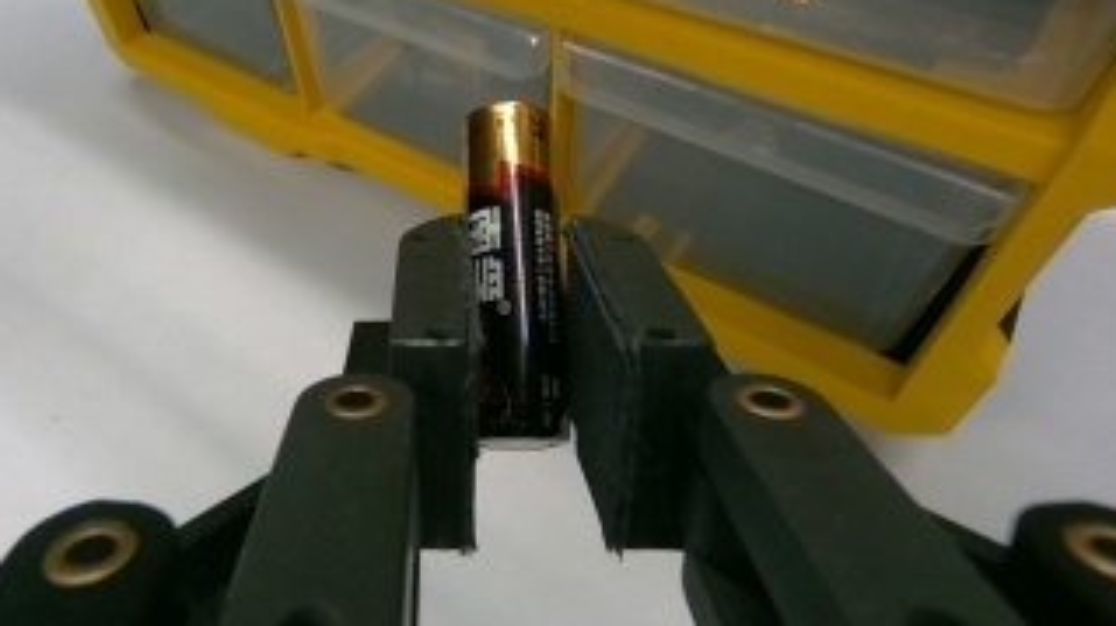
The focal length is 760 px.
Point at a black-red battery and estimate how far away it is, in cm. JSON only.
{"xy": [512, 274], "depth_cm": 9.0}
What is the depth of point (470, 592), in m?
0.218
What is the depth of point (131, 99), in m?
0.388
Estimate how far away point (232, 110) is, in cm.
35.0
